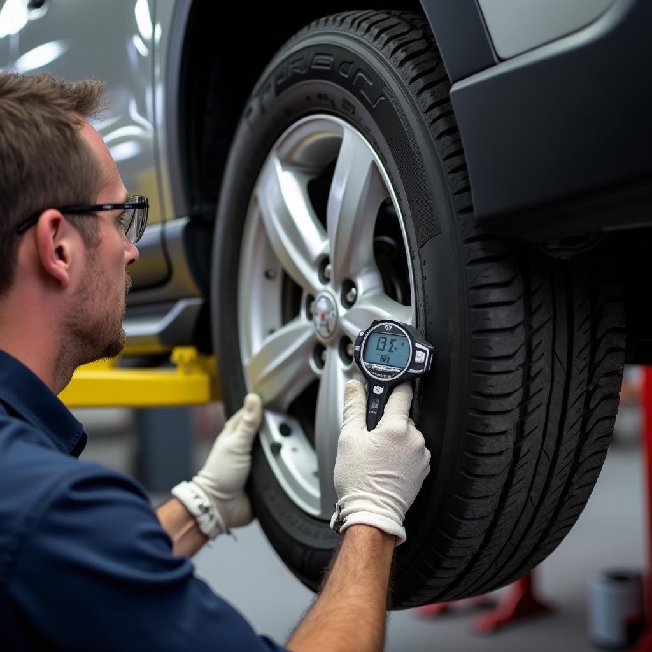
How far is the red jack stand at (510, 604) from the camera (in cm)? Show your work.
Edges: (476, 630), (543, 601)
Real span ≈ 30.5 cm
Apparent span = √((543 − 476)² + (630 − 601)²) = 73 px
Focal length ≈ 800 px
Distance from the camera = focal length × real span / apparent span = 800 × 30.5 / 73 = 334.2 cm
